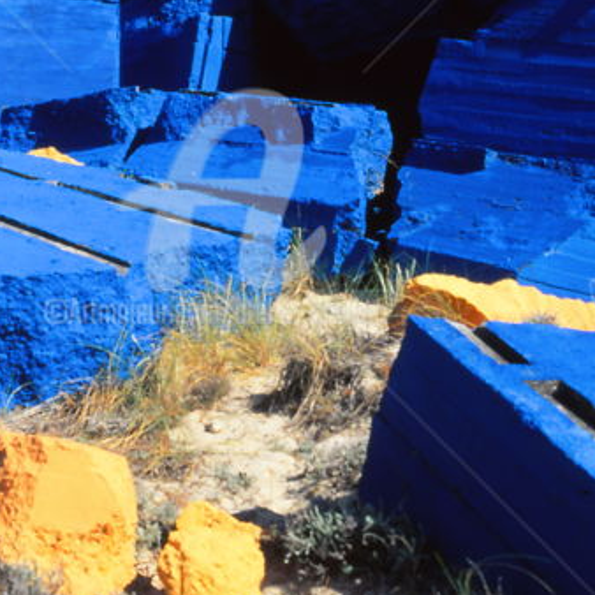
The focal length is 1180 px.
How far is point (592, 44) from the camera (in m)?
6.978
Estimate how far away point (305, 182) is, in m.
7.011
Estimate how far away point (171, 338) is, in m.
4.739
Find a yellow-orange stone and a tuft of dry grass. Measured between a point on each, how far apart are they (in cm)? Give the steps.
Yellow-orange stone: pixel (499, 305), depth ~ 491.8 cm
Tuft of dry grass: pixel (168, 381), depth ~ 451.7 cm
Difference across the image ~ 138.4 cm
Depth difference = 491.8 - 451.7 = 40.1 cm
Total distance = sqrt(difference across the image**2 + depth difference**2) = sqrt(138.4**2 + 40.1**2) = 144.1 cm
